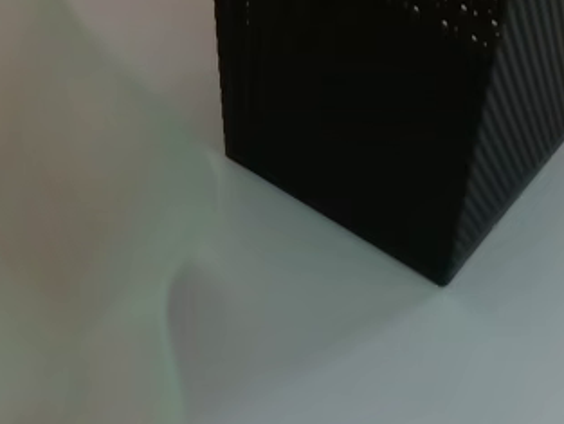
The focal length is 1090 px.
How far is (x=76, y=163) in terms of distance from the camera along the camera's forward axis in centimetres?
25.3

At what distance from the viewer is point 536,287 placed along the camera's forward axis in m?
0.269

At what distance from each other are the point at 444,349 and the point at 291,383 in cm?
3.8

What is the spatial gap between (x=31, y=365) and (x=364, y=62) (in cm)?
10.4

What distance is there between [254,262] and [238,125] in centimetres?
3.5

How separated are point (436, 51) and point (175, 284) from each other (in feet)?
0.313

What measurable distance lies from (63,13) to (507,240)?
0.121 meters

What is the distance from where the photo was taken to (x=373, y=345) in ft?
0.853

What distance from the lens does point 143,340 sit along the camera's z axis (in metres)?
0.238

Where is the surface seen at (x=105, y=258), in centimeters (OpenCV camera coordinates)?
(-4.0, 1.1, 25.1)

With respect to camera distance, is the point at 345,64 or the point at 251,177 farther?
the point at 251,177

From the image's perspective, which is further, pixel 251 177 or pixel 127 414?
pixel 251 177

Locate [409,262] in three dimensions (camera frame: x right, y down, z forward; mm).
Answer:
(32, 12, 269)

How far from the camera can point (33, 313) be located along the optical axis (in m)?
0.263

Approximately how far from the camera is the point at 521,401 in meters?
0.251

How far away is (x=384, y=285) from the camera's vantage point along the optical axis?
0.270 m

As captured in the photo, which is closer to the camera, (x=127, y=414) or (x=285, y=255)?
(x=127, y=414)

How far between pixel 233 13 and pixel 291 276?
0.067 m

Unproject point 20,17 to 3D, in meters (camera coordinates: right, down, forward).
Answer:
(-0.060, -0.045, 0.258)

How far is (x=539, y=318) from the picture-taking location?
0.867 ft

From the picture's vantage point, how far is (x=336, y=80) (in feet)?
0.783
